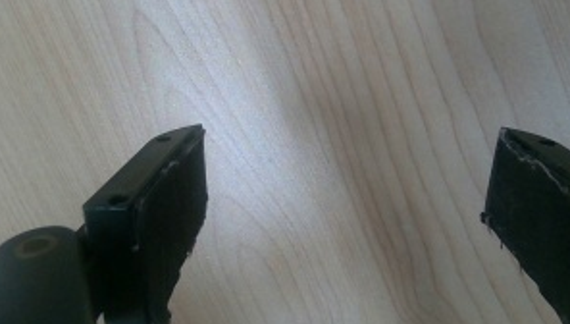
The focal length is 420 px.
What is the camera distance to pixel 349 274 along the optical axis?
16.7cm

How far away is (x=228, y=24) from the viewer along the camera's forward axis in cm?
15.3

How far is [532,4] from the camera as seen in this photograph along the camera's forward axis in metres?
0.137

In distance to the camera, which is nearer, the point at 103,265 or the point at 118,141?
the point at 103,265

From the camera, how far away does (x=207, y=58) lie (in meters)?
0.157

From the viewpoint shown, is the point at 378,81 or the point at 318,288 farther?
the point at 318,288

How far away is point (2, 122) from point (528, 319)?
0.222 meters

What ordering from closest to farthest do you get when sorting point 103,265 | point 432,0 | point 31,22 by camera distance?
1. point 103,265
2. point 432,0
3. point 31,22

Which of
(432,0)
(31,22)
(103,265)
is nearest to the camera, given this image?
(103,265)

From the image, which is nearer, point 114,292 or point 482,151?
point 114,292

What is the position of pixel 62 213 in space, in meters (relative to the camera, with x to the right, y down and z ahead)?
(-0.091, 0.021, 0.178)

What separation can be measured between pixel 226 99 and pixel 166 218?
86mm

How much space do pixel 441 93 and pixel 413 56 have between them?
0.017 metres

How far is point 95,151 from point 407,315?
14.0 cm

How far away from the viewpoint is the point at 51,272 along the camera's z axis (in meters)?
0.062

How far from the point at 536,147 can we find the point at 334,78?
8.0cm

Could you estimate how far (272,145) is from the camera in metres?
0.160

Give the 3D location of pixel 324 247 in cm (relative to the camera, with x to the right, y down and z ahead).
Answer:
(1.6, 3.3, 16.6)

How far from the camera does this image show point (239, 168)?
16.4cm

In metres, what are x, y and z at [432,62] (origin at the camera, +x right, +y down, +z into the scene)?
(0.053, -0.036, 0.146)

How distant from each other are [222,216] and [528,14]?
0.135 m

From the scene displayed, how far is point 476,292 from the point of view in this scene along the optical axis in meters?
0.161

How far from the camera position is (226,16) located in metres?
0.153
